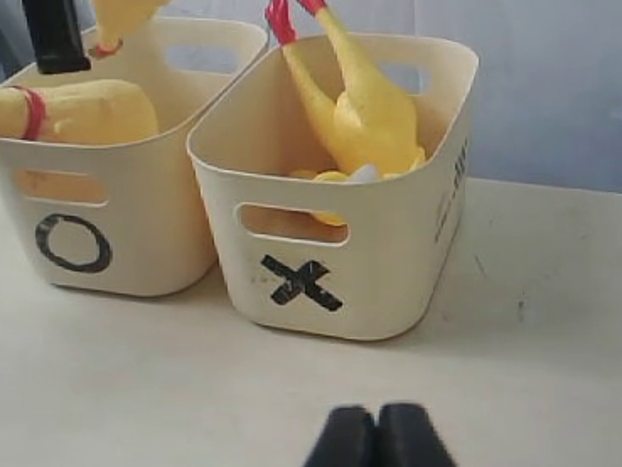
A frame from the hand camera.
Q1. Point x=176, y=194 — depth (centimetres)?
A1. About 61.3 centimetres.

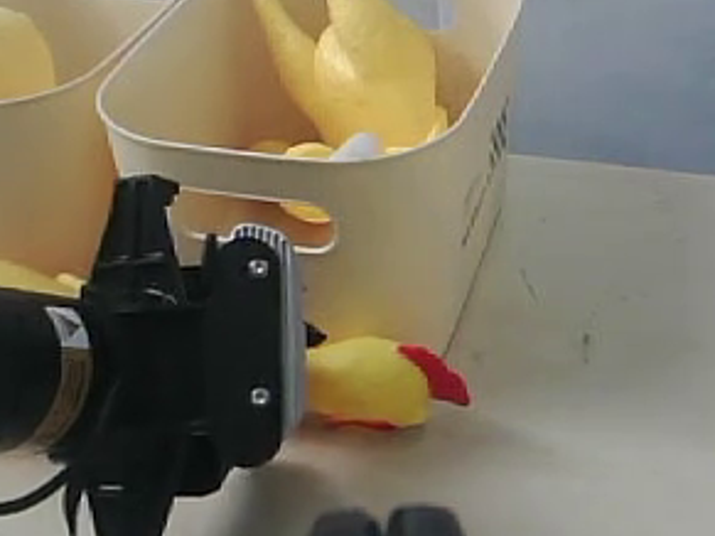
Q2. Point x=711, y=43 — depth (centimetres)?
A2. About 82.6 centimetres.

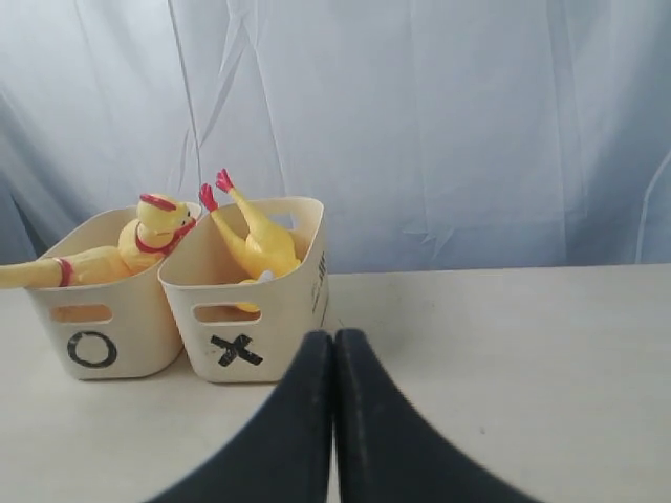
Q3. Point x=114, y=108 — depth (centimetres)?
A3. About 91.8 centimetres.

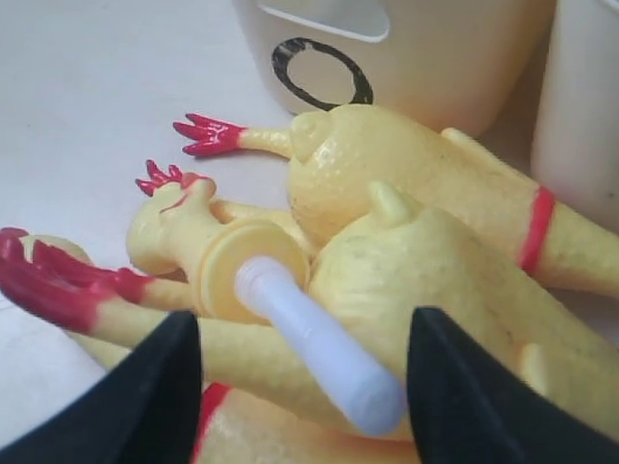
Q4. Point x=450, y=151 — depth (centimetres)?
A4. About 26.3 centimetres.

